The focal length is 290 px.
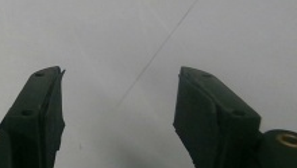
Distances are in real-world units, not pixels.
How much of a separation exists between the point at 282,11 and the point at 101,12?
10.4 centimetres

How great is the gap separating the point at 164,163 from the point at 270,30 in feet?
0.31

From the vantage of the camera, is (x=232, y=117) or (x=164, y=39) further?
(x=164, y=39)

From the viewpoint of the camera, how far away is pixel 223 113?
78mm

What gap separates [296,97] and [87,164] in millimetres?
103

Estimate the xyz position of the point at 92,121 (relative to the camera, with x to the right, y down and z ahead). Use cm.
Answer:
(-2.9, 1.9, 14.8)

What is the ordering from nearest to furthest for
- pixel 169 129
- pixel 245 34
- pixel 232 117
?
pixel 232 117
pixel 169 129
pixel 245 34

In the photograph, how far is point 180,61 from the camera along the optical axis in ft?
0.54

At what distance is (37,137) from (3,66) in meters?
0.12

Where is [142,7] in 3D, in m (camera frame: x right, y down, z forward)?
(-0.004, -0.048, 0.186)

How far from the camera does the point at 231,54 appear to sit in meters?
0.17

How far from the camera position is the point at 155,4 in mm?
186

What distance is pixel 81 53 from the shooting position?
169 millimetres

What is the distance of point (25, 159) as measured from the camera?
7.0 cm

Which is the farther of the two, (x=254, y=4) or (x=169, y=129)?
(x=254, y=4)

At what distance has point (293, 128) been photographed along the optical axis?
0.471ft

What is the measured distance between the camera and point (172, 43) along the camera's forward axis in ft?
0.56

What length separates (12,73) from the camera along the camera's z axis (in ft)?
0.54

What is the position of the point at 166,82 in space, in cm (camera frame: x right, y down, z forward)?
(0.9, -0.1, 15.7)

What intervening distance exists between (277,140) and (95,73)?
10.8cm

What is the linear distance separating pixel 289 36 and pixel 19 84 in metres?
0.15

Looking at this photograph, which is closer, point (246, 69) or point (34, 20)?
point (246, 69)

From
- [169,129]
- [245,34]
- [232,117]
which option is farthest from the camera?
[245,34]
